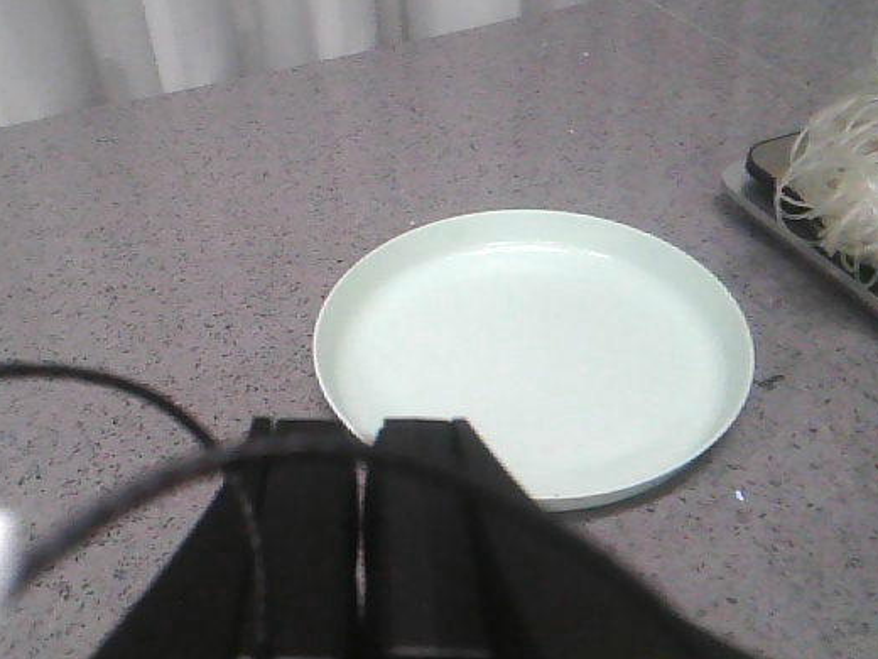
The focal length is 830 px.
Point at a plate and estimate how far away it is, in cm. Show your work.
Position in the image: (588, 347)
Endpoints: (344, 277), (732, 420)
Size in the image = √((732 - 344)² + (420 - 277)²) = 414 px
Actual size ≈ 17.9 cm
Distance from the camera = focal length × actual size / size in the image = 830 × 17.9 / 414 = 35.9 cm
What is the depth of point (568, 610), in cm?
7.3
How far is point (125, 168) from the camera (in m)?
0.555
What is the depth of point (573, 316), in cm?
38.3
